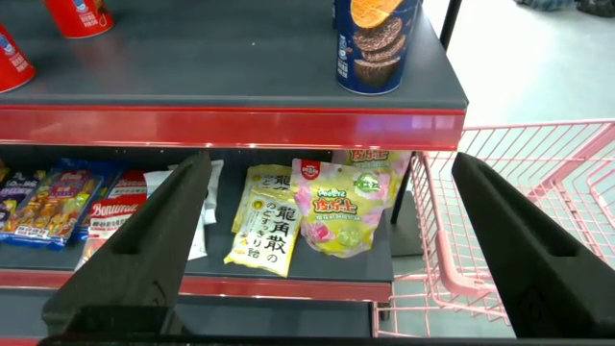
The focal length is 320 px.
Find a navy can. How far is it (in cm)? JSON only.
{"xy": [375, 22], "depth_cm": 24.9}
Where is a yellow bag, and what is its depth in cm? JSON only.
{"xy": [263, 244], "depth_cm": 63.2}
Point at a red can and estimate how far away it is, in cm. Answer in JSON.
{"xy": [82, 15], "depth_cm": 39.8}
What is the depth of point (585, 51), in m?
2.272
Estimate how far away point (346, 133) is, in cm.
30.2
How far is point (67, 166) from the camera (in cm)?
78.0
